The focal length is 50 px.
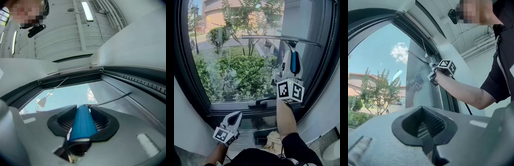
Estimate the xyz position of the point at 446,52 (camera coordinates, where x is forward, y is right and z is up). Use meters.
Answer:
(0.721, 0.236, 0.437)

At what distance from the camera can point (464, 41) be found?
1.538m

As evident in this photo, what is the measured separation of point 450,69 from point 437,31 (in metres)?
1.316

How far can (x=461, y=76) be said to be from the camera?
1.792 ft

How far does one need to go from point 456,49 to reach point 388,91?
87.0cm

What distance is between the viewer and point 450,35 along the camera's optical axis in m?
1.296

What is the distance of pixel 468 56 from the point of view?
169.0cm

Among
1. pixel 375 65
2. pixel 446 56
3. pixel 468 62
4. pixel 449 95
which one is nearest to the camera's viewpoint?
pixel 375 65

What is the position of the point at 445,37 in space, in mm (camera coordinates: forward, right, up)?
(1182, 446, 1230)

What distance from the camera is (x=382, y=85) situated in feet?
0.694

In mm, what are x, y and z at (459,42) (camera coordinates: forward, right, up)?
(1585, 1086, 1415)

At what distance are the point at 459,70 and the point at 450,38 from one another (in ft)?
4.383

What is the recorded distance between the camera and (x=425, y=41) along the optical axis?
1.675ft

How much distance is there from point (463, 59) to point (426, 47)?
70.90 inches

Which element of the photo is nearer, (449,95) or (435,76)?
(435,76)

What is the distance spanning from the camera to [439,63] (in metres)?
0.304

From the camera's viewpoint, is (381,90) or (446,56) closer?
(381,90)

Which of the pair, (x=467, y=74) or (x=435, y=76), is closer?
(x=435, y=76)

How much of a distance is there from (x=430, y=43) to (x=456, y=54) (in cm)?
36.0

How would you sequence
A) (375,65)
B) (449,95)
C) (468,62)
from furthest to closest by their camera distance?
(468,62) → (449,95) → (375,65)

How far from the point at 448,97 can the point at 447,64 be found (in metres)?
0.327

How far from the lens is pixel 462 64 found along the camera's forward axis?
563 mm

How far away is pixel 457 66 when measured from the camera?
0.591 metres
